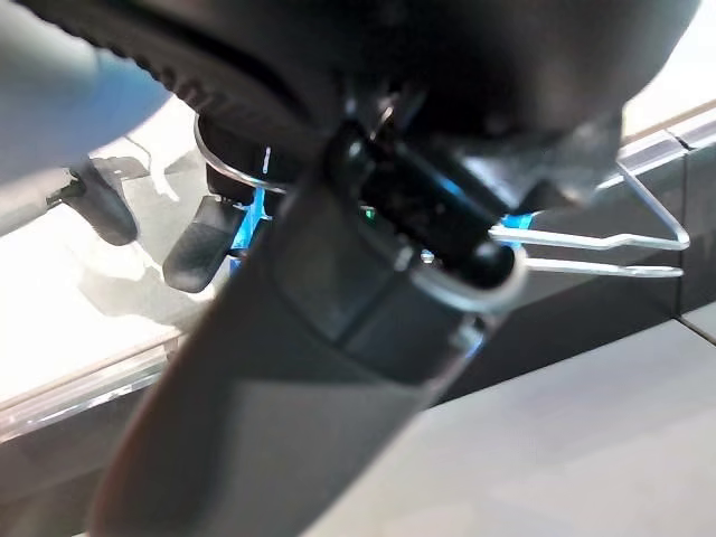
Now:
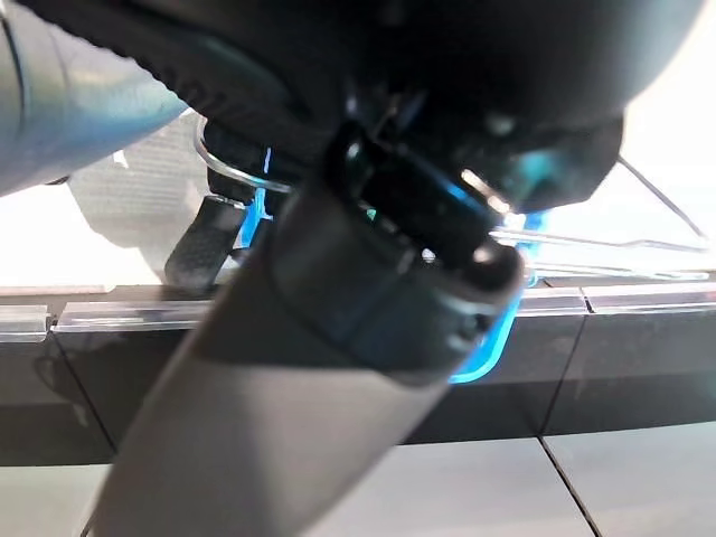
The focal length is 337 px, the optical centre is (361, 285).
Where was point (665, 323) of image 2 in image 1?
out of view
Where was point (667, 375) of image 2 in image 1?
out of view
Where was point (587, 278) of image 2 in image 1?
[671, 118]
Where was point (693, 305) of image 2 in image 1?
out of view
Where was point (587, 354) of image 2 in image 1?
[703, 200]
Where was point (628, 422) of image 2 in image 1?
out of view
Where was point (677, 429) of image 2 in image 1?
out of view
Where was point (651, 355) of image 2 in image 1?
out of view
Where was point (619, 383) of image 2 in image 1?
out of view
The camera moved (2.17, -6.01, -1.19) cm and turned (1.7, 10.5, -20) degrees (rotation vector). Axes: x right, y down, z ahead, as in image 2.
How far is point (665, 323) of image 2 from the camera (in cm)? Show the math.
Match in image 1: out of view, so can't triangulate
Depth ≈ 51.6 cm
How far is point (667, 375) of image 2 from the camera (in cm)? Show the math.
Match in image 1: out of view, so can't triangulate
Depth ≈ 57.7 cm
